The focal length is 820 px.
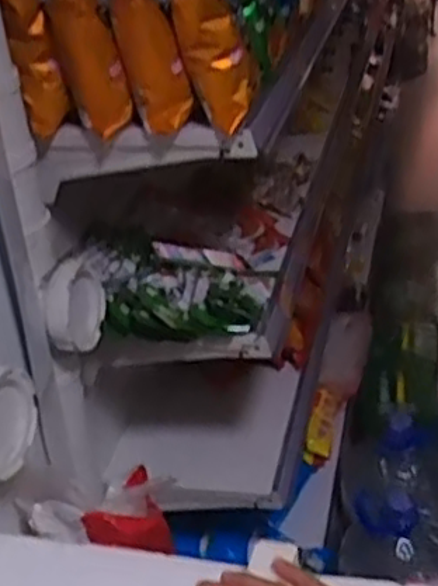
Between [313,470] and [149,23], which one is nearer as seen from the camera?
[149,23]

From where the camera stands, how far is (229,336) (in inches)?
47.89

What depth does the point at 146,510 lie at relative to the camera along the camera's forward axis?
3.378 ft

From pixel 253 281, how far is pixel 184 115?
31.3 centimetres

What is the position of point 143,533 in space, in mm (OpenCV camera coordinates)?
(-88, 283, 956)

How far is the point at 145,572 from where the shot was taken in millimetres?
713

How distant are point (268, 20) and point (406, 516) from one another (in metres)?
0.867

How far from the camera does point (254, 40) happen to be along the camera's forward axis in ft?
3.835

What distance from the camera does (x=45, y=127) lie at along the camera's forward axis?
1092 mm

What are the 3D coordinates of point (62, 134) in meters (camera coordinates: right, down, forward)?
(-0.206, -0.209, 1.122)

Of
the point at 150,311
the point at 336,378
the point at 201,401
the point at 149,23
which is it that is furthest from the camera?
the point at 336,378

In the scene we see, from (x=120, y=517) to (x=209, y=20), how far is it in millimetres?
608

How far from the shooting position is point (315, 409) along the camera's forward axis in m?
1.961

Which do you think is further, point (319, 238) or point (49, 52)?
point (319, 238)

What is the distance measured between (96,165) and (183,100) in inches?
5.62

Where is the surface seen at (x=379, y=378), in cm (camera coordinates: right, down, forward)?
(44.2, 23.5, 222.3)

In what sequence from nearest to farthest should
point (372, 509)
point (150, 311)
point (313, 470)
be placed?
point (150, 311)
point (372, 509)
point (313, 470)

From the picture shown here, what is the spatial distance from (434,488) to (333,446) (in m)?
0.258

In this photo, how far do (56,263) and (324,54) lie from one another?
1.395 meters

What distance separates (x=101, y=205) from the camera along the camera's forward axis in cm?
151.7

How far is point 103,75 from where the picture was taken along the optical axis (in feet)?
3.445

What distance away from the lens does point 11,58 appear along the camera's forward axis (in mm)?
1003

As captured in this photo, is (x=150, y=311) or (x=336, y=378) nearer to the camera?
(x=150, y=311)
